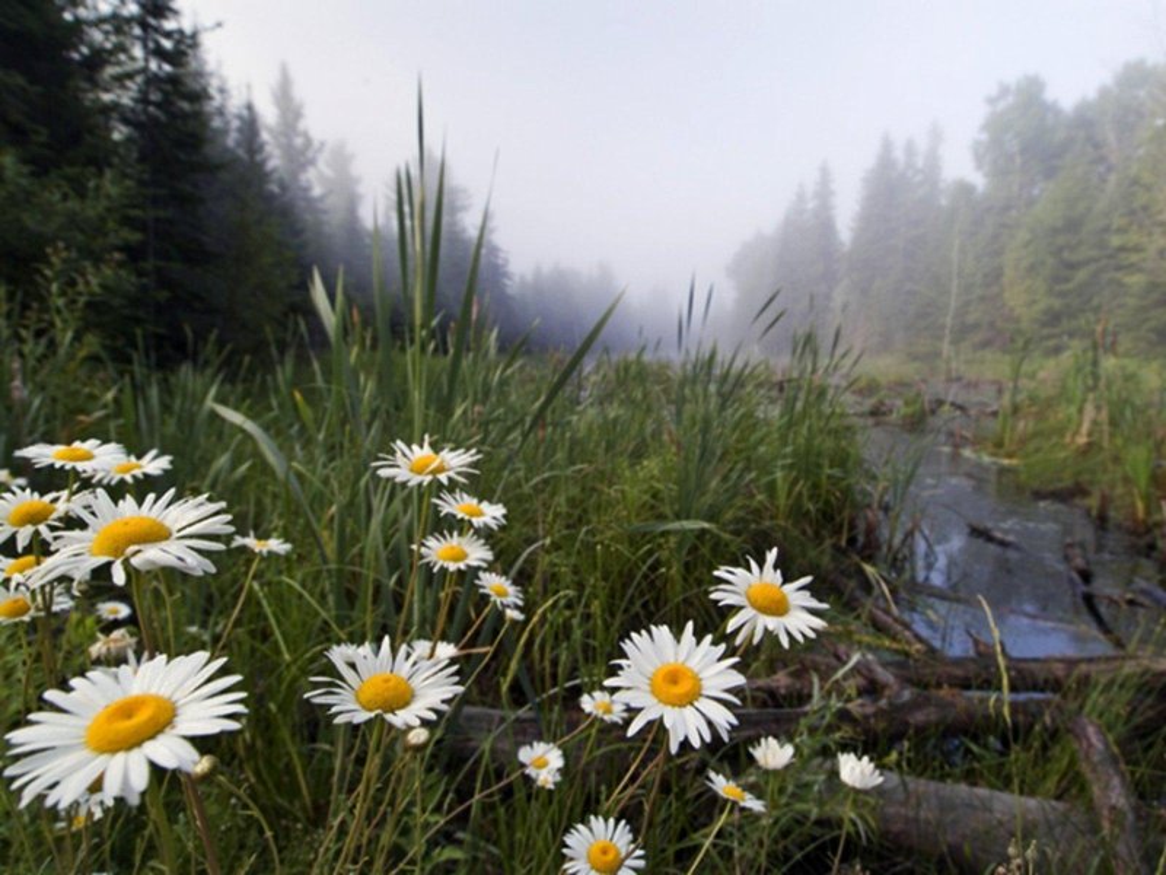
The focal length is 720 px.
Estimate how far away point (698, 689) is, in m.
0.18
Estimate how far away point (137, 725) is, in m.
0.13
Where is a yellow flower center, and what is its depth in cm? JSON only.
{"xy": [128, 722], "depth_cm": 13.1}
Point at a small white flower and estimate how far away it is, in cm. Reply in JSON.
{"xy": [139, 537], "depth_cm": 17.3}
